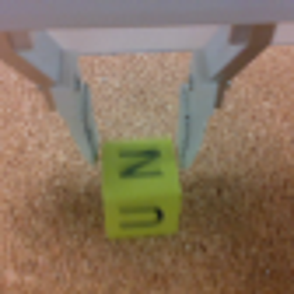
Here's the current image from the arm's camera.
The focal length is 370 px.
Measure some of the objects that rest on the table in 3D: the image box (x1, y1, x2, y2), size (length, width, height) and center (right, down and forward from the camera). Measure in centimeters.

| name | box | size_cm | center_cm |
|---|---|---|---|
| yellow-green letter cube | [102, 140, 182, 238] | [3.5, 3.2, 4.1] | [-0.3, 2.3, 18.1] |

